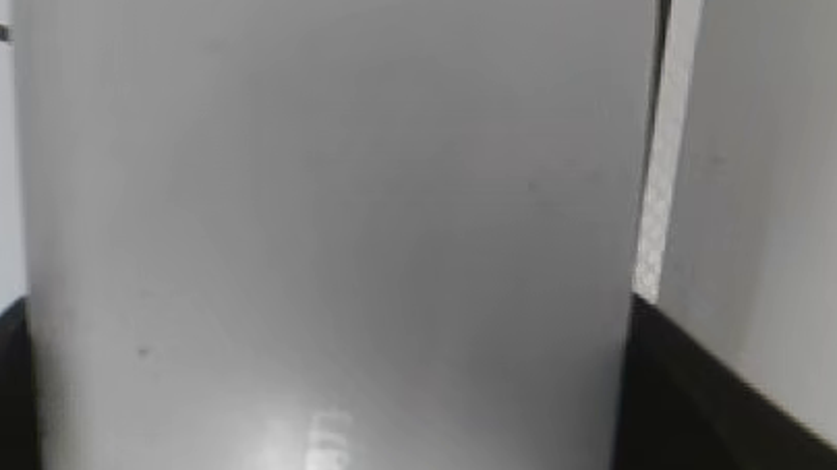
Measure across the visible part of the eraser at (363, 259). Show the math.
Physical span ≈ 6.0 cm
Opposite edges: (30, 259), (630, 259)
Span in pixels = 630 - 30 = 600 px
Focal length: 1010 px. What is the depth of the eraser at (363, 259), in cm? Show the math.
Distance from the camera = focal length × physical span / span in pixels = 1010 × 6.0 / 600 = 10.1 cm
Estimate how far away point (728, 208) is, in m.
0.195
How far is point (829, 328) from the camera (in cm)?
20.8
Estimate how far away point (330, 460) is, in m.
0.106
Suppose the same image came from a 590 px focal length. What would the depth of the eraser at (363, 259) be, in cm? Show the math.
Distance from the camera = focal length × physical span / span in pixels = 590 × 6.0 / 600 = 5.9 cm
